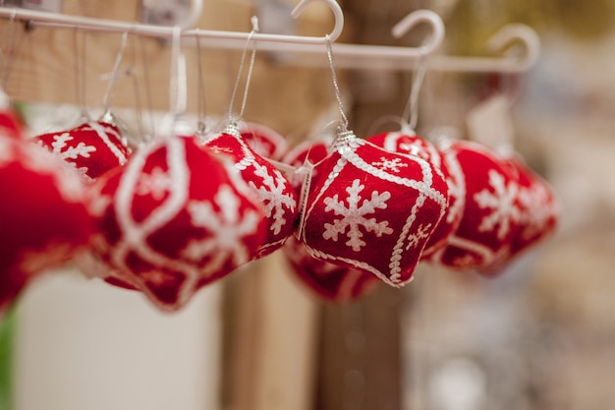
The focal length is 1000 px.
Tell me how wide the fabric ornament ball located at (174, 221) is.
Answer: 7.4 cm
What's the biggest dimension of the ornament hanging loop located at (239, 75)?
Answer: 6.0 cm
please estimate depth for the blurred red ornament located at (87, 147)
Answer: 50.9 cm
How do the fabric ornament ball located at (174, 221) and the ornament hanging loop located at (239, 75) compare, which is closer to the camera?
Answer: The fabric ornament ball
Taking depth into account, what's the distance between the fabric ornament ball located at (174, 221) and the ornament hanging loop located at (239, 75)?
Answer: 13.8 cm
